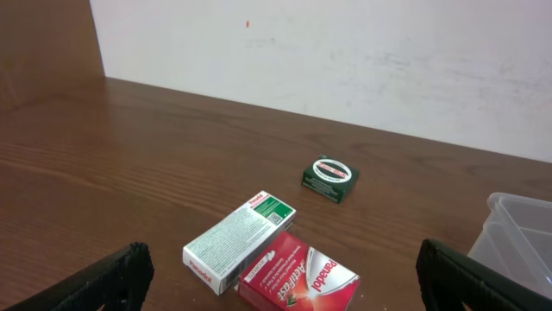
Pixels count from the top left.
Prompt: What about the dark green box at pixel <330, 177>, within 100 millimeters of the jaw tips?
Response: No

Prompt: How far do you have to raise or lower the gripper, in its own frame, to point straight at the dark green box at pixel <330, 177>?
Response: Down by 124 millimeters

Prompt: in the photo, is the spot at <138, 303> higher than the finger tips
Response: No

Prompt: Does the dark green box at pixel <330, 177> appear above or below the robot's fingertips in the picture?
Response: Above

